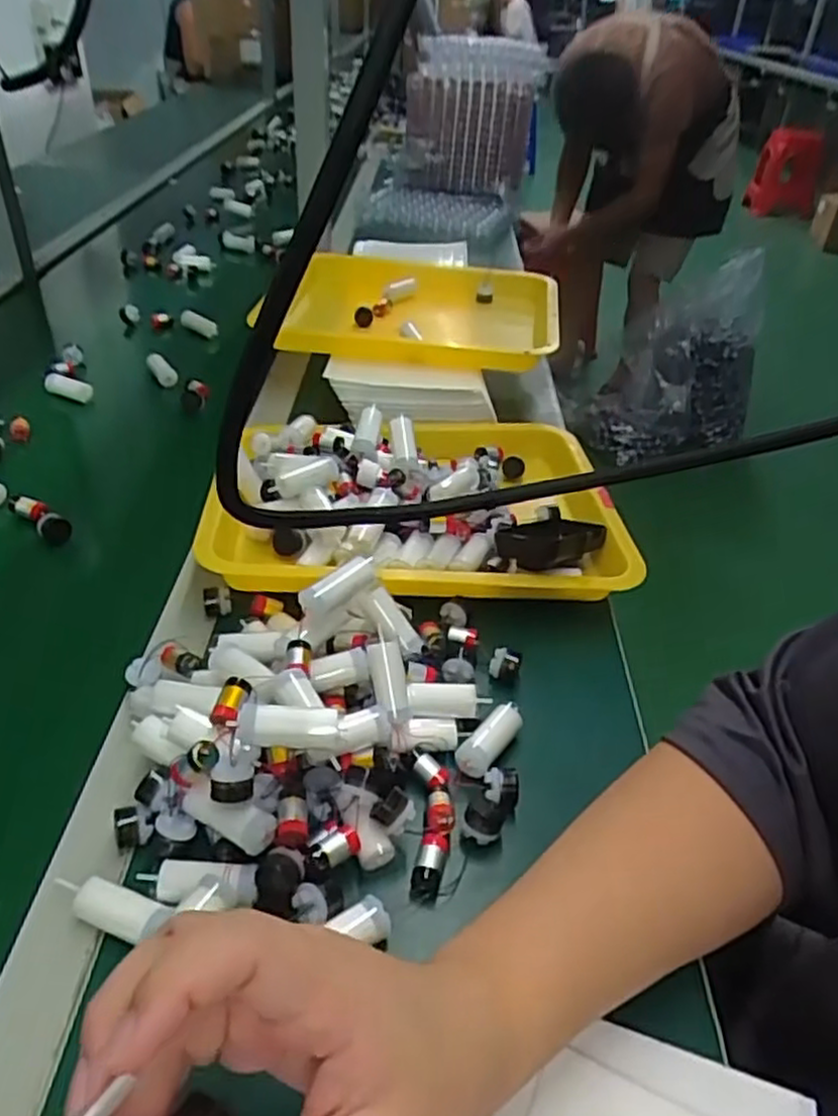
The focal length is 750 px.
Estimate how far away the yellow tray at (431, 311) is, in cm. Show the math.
Endpoints: (290, 303), (559, 329)
Physical size ≈ 31.3 cm
Size in pixels = √((559 − 290)² + (329 − 303)²) = 270 px
Depth = focal length × physical size ÷ size in pixels = 750 × 31.3 ÷ 270 = 86.9 cm
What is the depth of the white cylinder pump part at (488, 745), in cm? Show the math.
Endpoints: (517, 707), (460, 772)
Physical size ≈ 5.2 cm
Size in pixels = √((517 − 460)² + (772 − 707)²) = 86 px
Depth = focal length × physical size ÷ size in pixels = 750 × 5.2 ÷ 86 = 45.3 cm
